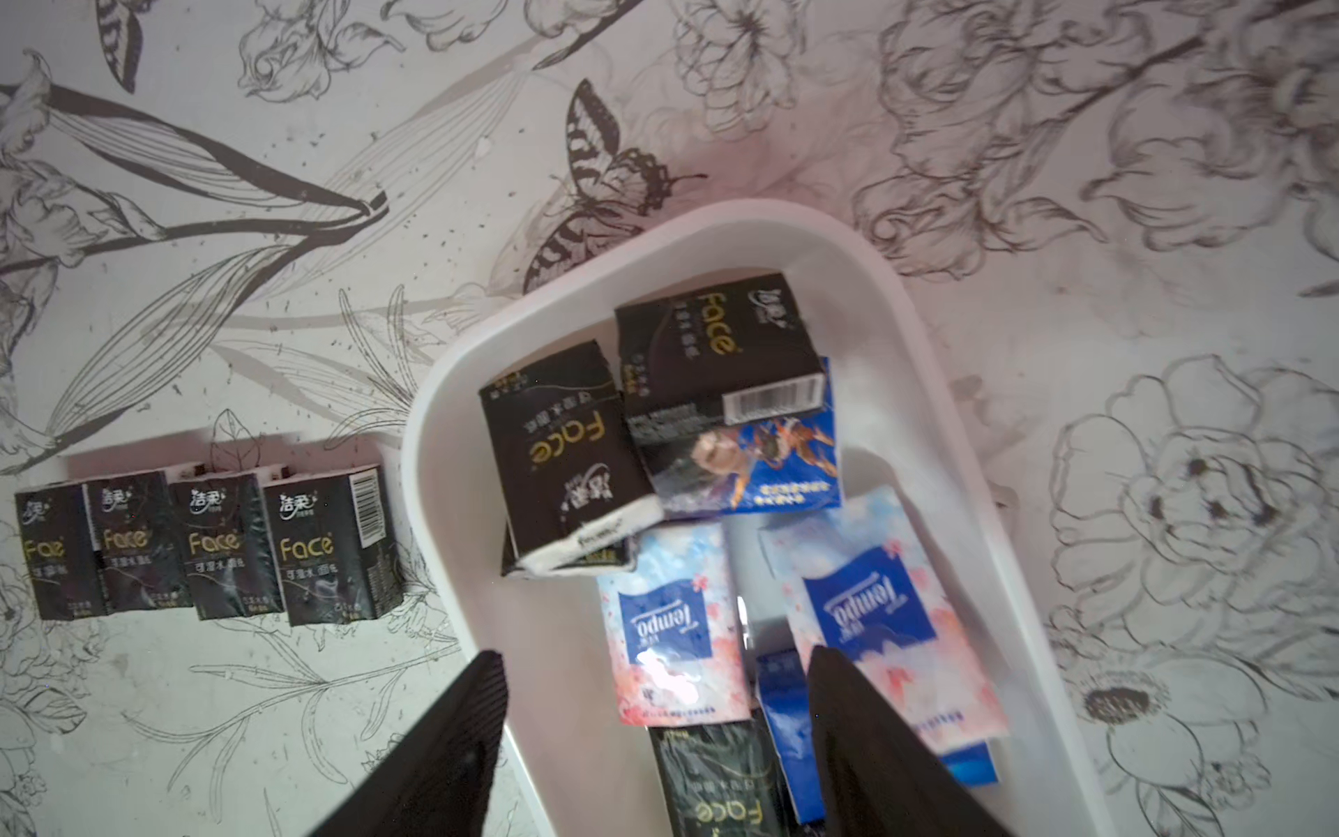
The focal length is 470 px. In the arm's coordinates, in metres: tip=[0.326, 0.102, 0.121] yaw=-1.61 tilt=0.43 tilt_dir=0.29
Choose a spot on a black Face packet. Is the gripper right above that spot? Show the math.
Black Face packet: pixel (579, 495)
Spot straight below the gripper: (692, 542)
Error right in the image ≈ -0.032 m
Error up in the image ≈ 0.023 m
Image right, in the arm's axes = (cos(yaw), sin(yaw)) = (cos(-1.61), sin(-1.61)) = (-0.039, -0.999)
Image up, in the arm's axes = (-sin(yaw), cos(yaw)) = (0.999, -0.039)
Move = error right * image right + error up * image up = -0.032 * (-0.039, -0.999) + 0.023 * (0.999, -0.039) = (0.024, 0.031) m
New position = tip + move = (0.326, 0.102) + (0.024, 0.031) = (0.350, 0.133) m
Length of the move = sqrt(0.024^2 + 0.031^2) = 0.039 m
Lined up (within 0.02 m)? 0.039 >= 0.02, so no
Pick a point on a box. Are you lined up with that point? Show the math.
Box: pixel (137, 533)
Spot straight below the gripper: (692, 542)
Error right in the image ≈ -0.259 m
Error up in the image ≈ -0.011 m
Image right, in the arm's axes = (cos(yaw), sin(yaw)) = (cos(-1.61), sin(-1.61)) = (-0.039, -0.999)
Image up, in the arm's axes = (-sin(yaw), cos(yaw)) = (0.999, -0.039)
Move = error right * image right + error up * image up = -0.259 * (-0.039, -0.999) + (-0.011) * (0.999, -0.039) = (-0.001, 0.259) m
New position = tip + move = (0.326, 0.102) + (-0.001, 0.259) = (0.325, 0.361) m
Length of the move = sqrt((-0.001)^2 + 0.259^2) = 0.259 m
Lined up (within 0.02 m)? 0.259 >= 0.02, so no
